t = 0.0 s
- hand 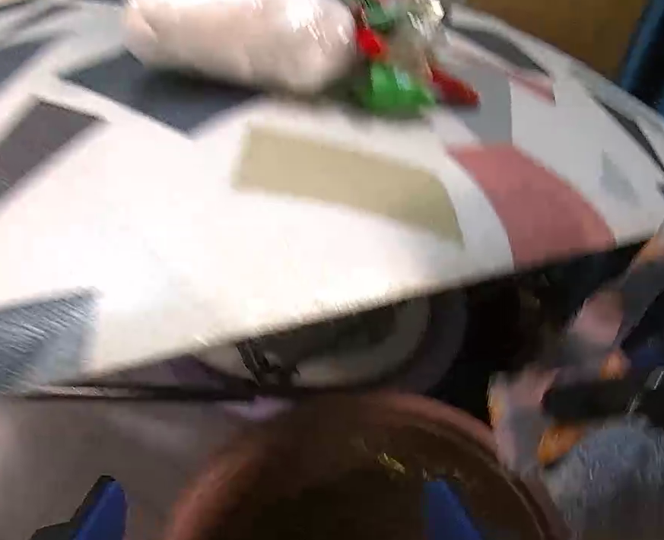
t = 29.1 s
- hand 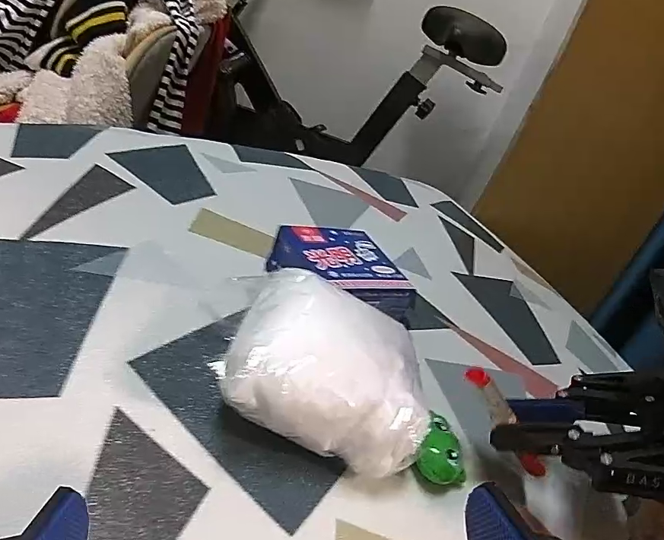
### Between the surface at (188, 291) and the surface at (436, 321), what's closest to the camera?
the surface at (188, 291)

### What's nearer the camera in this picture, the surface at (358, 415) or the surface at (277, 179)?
the surface at (358, 415)

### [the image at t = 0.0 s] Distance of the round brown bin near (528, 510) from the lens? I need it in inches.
approx. 10.2 in

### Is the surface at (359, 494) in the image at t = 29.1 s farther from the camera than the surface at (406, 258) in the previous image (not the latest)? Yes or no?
yes

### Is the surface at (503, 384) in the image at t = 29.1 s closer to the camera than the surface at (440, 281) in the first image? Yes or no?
no

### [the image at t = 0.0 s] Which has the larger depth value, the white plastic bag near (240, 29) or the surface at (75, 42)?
the surface at (75, 42)

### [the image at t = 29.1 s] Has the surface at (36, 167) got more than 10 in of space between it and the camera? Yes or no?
yes

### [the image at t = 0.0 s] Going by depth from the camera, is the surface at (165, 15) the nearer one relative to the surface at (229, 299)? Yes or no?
no

